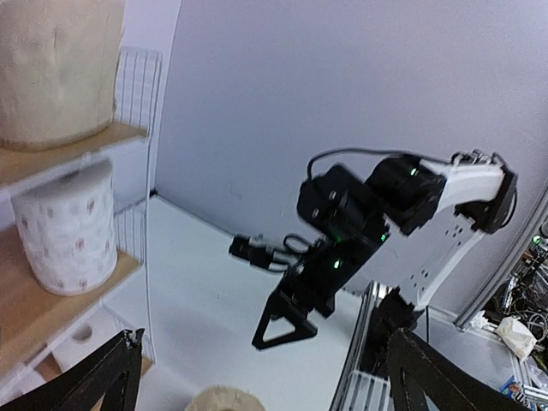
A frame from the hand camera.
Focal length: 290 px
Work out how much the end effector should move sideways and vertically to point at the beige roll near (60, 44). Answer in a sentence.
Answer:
That's 134 millimeters to the left and 120 millimeters up.
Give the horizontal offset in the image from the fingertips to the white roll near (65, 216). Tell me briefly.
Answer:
168 millimeters to the left, more or less.
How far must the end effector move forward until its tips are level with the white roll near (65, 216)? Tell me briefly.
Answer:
Approximately 117 millimeters.
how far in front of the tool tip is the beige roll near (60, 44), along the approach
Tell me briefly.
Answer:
106 millimeters along the approach axis.
